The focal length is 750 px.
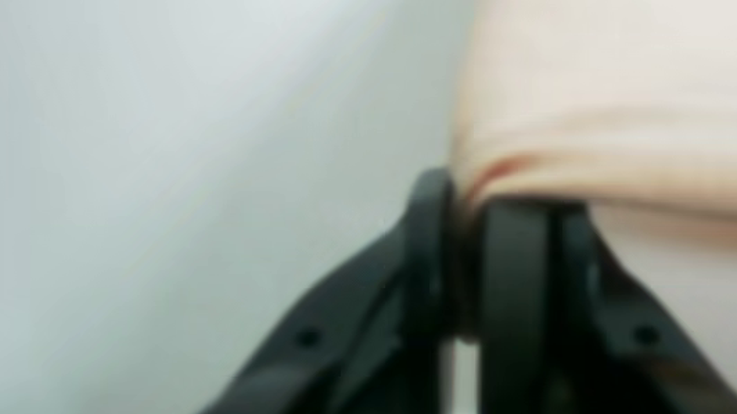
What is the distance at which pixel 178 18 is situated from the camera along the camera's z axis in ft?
0.91

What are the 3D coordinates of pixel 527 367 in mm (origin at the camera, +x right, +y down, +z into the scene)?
(20, 20, 90)

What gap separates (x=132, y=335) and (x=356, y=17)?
125 mm

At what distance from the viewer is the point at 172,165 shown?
0.868 ft

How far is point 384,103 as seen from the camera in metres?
0.24

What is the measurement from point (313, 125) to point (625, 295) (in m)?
0.17

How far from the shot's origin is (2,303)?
275 millimetres

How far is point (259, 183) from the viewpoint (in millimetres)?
250

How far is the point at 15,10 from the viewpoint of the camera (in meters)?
0.31

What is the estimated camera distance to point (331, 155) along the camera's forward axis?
242 mm

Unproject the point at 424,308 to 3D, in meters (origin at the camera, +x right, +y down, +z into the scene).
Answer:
(0.007, 0.012, 0.089)

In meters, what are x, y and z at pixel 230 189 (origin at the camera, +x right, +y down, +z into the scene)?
(-0.043, -0.005, 0.254)

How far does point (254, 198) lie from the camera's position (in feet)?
0.82

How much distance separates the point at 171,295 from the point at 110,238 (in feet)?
0.10

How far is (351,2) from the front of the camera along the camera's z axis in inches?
9.93
